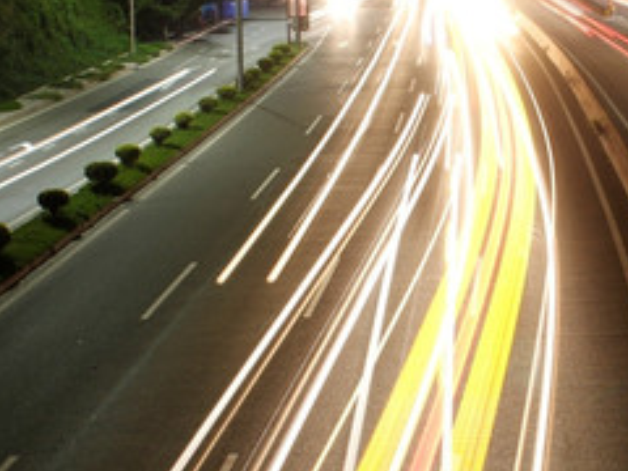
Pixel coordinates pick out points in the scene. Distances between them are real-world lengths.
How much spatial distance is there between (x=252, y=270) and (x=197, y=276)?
1.34 metres

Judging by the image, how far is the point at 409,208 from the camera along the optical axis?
3955 cm

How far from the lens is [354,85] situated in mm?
68090

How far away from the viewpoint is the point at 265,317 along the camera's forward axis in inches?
1146

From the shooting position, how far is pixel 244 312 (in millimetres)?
29582

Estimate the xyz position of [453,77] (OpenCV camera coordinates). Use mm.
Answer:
(7364, -8382, 69350)

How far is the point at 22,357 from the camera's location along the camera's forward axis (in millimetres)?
27337

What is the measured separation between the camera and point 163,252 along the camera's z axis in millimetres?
35588

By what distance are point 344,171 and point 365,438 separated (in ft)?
82.7

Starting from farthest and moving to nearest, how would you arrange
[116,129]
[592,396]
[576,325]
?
1. [116,129]
2. [576,325]
3. [592,396]

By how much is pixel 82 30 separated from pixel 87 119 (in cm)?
2112

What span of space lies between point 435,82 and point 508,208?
98.6 feet

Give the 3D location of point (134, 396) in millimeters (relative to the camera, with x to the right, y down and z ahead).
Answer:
(-3172, 2893, 24569)

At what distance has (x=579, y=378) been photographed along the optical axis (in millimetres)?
23953

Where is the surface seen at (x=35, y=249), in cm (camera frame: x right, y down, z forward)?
(-700, 35, 3506)

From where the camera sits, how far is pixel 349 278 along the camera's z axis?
31.9 metres

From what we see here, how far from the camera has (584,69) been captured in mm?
70728

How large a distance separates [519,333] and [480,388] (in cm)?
345

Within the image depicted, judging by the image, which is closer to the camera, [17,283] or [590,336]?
[590,336]

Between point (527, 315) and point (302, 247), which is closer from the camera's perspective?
point (527, 315)

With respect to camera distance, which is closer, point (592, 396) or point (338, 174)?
point (592, 396)

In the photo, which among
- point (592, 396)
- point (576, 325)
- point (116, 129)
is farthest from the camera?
point (116, 129)

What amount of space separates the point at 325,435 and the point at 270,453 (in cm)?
106
